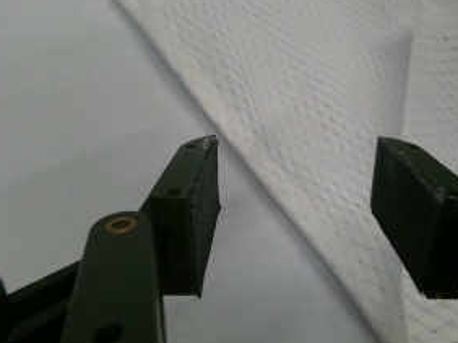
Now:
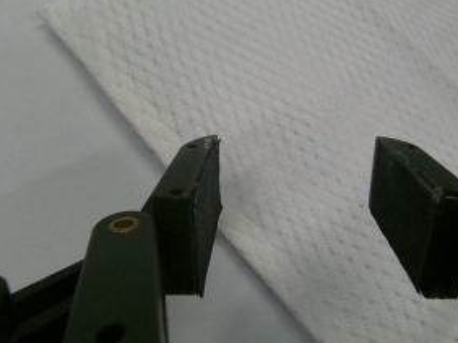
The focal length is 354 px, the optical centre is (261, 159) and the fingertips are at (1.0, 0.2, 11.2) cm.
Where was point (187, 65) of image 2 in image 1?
[225, 35]
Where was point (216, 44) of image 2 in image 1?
[249, 22]
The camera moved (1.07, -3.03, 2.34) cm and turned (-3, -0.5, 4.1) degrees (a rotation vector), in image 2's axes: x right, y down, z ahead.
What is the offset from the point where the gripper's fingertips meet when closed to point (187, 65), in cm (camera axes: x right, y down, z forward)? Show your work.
In image 1: (225, 35)
Lens distortion: small
With the camera's turn undone = (225, 35) rotated by (3, 0.5, -4.1) degrees = (218, 17)
Parallax in y = 17 - 65 = -48 px
Pixels from centre = 17 - 159 = -142 px
Depth = (focal length * move down - pixels from centre * move ahead) / parallax = (354 * (-3.03) - (-142) * 2.34) / (-48) = (-1072.62 - (-332.28)) / (-48) = -740.34 / (-48) = 15.4 cm
Right of the camera = (x - centre x) * depth / focal length = (187 - 261) * 15.4 / 354 = -3.2 cm
Down from the camera = (y - centre y) * depth / focal length = (65 - 159) * 15.4 / 354 = -4.1 cm
Offset = (right, down, depth) - fingertips = (-3.2, -4.1, 15.4) - (1.0, 0.2, 11.2) = (-4.2, -4.3, 4.2) cm
Between the fingers? no
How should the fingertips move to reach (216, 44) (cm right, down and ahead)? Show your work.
In image 1: (249, 22)
Lens distortion: small
With the camera's turn undone = (249, 22) rotated by (3, 0.5, -4.1) degrees = (241, 1)
Parallax in y = 1 - 44 = -43 px
Pixels from centre = 1 - 159 = -158 px
Depth = (focal length * move down - pixels from centre * move ahead) / parallax = (354 * (-3.03) - (-158) * 2.34) / (-43) = (-1072.62 - (-369.72)) / (-43) = -702.9 / (-43) = 16.3 cm
Right of the camera = (x - centre x) * depth / focal length = (216 - 261) * 16.3 / 354 = -2.1 cm
Down from the camera = (y - centre y) * depth / focal length = (44 - 159) * 16.3 / 354 = -5.3 cm
Offset = (right, down, depth) - fingertips = (-2.1, -5.3, 16.3) - (1.0, 0.2, 11.2) = (-3.1, -5.5, 5.1) cm
Between the fingers? no
